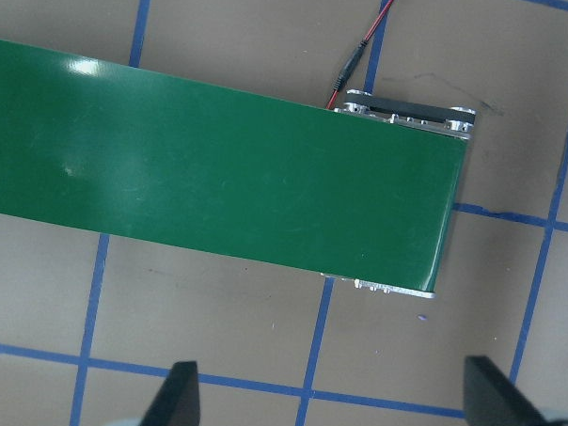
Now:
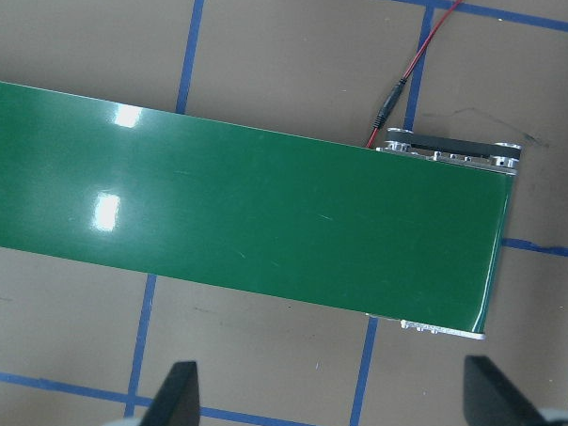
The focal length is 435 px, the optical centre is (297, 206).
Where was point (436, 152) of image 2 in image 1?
[394, 115]
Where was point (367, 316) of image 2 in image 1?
[322, 277]
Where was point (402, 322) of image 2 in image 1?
[356, 281]
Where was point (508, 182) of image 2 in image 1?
[461, 146]
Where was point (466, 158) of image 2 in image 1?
[423, 122]
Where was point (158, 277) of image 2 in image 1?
[112, 238]
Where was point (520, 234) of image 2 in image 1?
[472, 199]
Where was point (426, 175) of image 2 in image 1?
[383, 137]
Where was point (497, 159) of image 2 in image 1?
[452, 123]
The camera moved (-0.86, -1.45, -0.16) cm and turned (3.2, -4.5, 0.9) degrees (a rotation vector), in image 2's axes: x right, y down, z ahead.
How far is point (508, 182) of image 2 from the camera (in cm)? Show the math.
Match in image 1: (461, 146)
Lens distortion: small
With the camera's turn undone = (461, 146) rotated by (-3.2, 4.5, -0.9) degrees = (499, 166)
Shift in y = 166 - 182 = -16 px
Pixels from centre = 166 - 206 = -40 px
Depth = (focal length * move down - pixels from centre * move ahead) / shift = (435 * (-1.45) - (-40) * (-0.16)) / (-16) = (-630.75 - 6.4) / (-16) = -637.15 / (-16) = 39.8 cm
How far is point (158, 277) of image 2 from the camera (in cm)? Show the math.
Match in image 1: (112, 238)
Lens distortion: small
With the camera's turn undone = (112, 238) rotated by (-3.2, 4.5, -0.9) degrees = (151, 264)
Shift in y = 264 - 277 = -13 px
Pixels from centre = 264 - 206 = 58 px
Depth = (focal length * move down - pixels from centre * move ahead) / shift = (435 * (-1.45) - 58 * (-0.16)) / (-13) = (-630.75 - (-9.28)) / (-13) = -621.47 / (-13) = 47.8 cm
